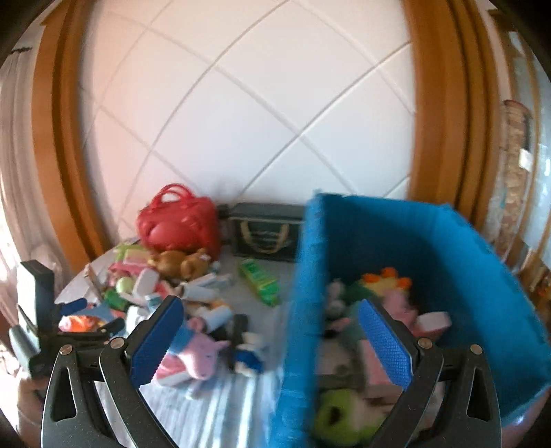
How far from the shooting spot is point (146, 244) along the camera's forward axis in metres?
0.666

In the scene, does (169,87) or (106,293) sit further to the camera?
(169,87)

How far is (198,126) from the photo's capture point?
68.1cm

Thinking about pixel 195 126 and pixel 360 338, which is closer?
pixel 360 338

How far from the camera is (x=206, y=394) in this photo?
349 mm

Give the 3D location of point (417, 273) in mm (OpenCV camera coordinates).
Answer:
(457, 120, 546)

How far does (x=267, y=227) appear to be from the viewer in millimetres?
701

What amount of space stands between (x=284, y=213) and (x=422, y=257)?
1.566 feet

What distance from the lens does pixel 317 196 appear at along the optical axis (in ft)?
1.579

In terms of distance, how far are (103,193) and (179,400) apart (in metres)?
0.995

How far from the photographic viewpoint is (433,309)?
42.1 cm

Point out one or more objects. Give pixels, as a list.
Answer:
- blue fabric bin (465, 258)

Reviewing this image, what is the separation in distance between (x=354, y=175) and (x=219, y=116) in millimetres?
548

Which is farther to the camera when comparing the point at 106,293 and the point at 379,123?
the point at 379,123

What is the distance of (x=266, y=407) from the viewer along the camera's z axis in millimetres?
325

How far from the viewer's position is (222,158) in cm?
74.1

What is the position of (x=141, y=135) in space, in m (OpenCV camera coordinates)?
(-0.540, -0.413, 0.687)

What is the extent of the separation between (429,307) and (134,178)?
1.187m
